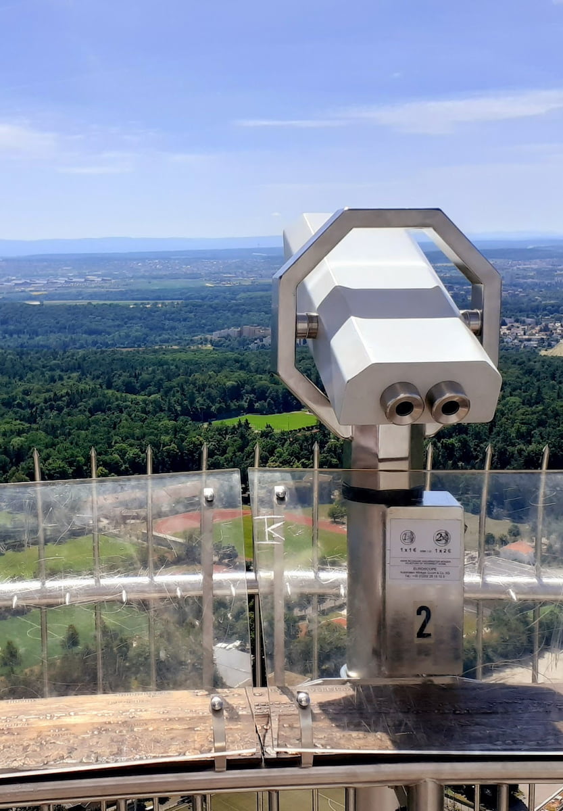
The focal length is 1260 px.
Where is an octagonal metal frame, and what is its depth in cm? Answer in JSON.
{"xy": [330, 240], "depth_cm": 222.0}
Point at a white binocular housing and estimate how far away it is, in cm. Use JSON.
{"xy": [393, 321], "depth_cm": 214.1}
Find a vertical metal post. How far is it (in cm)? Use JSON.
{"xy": [40, 572], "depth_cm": 230.7}
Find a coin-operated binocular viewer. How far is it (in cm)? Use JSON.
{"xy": [393, 413], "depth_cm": 203.4}
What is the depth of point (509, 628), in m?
2.219
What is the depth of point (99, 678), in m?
2.134
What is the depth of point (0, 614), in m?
2.254
